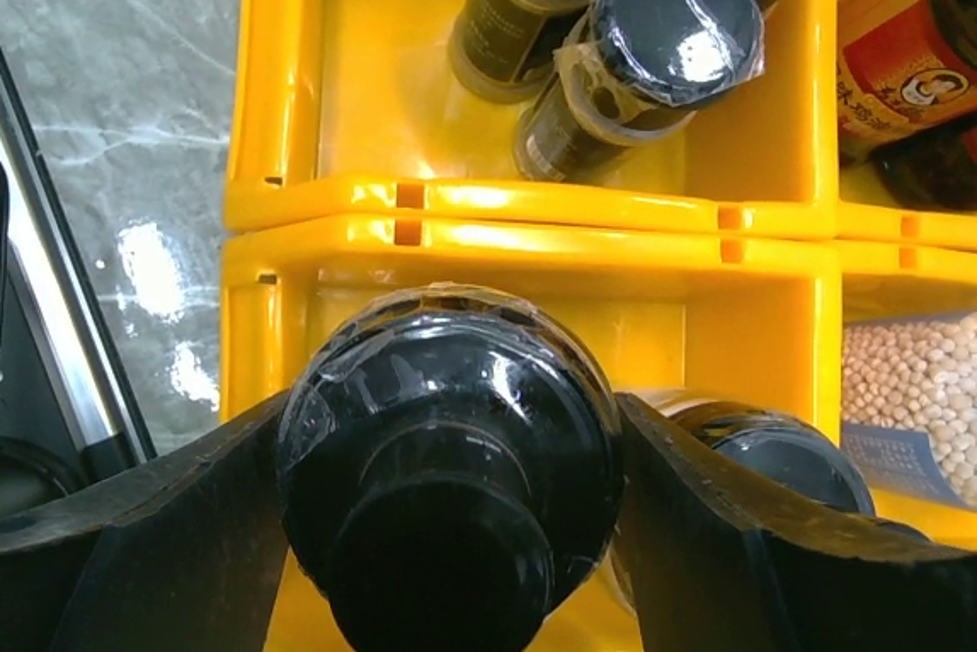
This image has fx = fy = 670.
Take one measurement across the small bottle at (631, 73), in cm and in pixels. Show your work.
Physical size: about 3.7 cm
Edge pixels: (589, 10), (670, 132)
Size in pixels = sqrt((670 - 589)^2 + (132 - 10)^2) = 146 px
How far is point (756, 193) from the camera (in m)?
0.212
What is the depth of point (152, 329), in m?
0.232
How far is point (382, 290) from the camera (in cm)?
23.8
